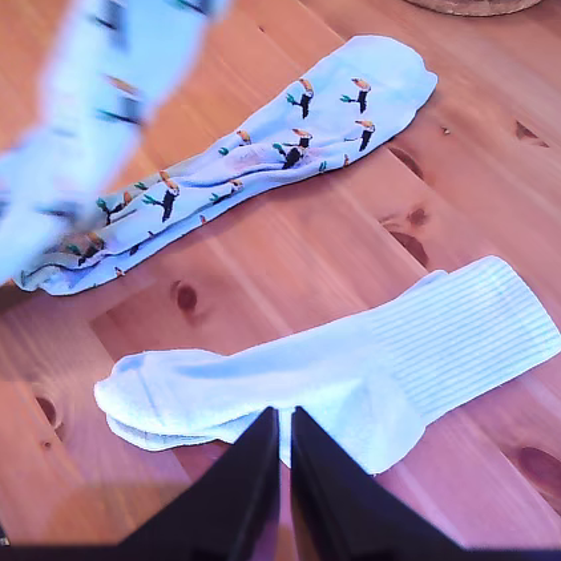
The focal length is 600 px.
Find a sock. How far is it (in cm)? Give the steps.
Position in the image: (379, 372)
Edges: (140, 445), (557, 330)
Size in pixels = √((557 − 140)² + (445 − 330)²) = 433 px
Physical size ≈ 22.7 cm
Distance from the camera = focal length × physical size ÷ size in pixels = 600 × 22.7 ÷ 433 = 31.5 cm
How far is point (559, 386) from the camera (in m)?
0.336
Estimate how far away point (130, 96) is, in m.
0.245
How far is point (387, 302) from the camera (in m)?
0.359
